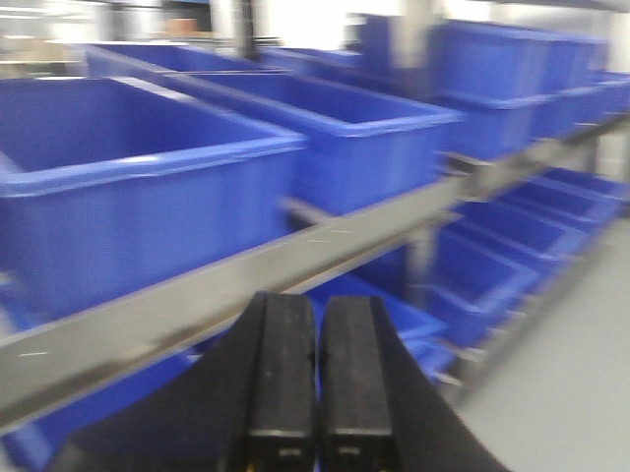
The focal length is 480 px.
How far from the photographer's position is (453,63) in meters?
1.159

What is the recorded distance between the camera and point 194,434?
0.066 meters

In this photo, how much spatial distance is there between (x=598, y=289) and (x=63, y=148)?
2148 mm

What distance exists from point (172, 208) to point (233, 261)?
0.119m

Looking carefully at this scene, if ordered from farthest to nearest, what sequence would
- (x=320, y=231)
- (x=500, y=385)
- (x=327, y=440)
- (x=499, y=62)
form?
(x=500, y=385) → (x=499, y=62) → (x=320, y=231) → (x=327, y=440)

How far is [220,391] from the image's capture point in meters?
0.079

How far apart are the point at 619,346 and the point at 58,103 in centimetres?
193.2

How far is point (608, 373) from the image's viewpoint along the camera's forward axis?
1.659 m

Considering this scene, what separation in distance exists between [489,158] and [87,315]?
942 millimetres

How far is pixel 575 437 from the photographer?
4.670 feet

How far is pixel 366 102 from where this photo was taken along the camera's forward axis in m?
1.064

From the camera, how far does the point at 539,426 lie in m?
1.452

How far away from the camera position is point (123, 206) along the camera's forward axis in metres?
0.515

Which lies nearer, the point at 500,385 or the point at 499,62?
the point at 499,62

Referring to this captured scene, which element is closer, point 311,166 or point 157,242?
point 157,242

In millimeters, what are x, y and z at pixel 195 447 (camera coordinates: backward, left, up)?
(-62, 14, -30)

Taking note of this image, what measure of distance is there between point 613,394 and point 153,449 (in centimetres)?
190.9

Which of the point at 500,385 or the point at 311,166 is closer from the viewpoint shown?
the point at 311,166

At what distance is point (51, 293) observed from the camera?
0.501 metres

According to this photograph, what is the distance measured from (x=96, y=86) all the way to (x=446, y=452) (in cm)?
96.7

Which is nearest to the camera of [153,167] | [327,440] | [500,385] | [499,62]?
[327,440]

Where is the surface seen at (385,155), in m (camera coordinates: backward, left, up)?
(-0.845, -0.142, 0.102)

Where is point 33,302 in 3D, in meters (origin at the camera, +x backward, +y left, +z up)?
(-0.514, 0.283, -0.093)
